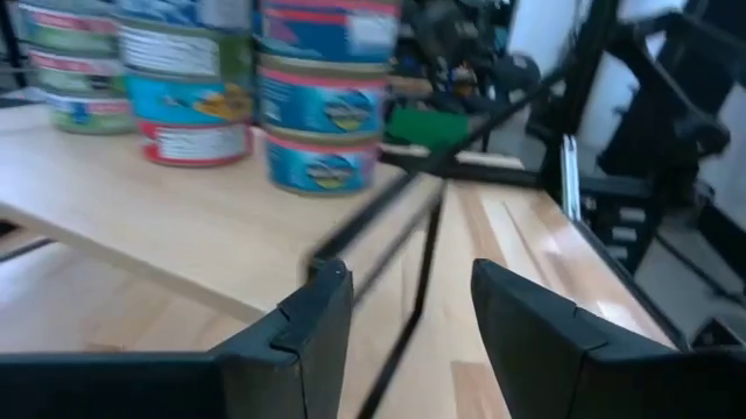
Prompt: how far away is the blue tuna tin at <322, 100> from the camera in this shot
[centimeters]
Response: Roughly 21.7 cm.

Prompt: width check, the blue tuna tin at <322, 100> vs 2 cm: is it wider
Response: Yes

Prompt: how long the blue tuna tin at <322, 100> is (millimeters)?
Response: 75 mm or so.

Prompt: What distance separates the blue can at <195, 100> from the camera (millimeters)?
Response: That's 233 mm.

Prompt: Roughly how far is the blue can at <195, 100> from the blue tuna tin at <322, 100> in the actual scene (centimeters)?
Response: ~8.3 cm

